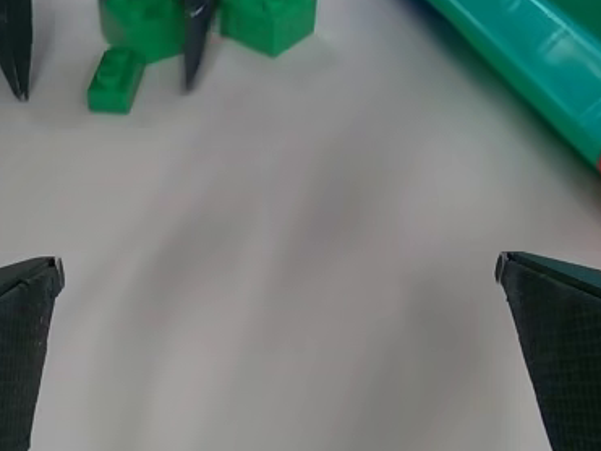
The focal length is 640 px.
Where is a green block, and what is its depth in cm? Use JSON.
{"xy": [141, 18], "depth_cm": 26.0}
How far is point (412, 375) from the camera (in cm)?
16.8
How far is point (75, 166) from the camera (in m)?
0.225
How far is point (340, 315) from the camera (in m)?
0.182
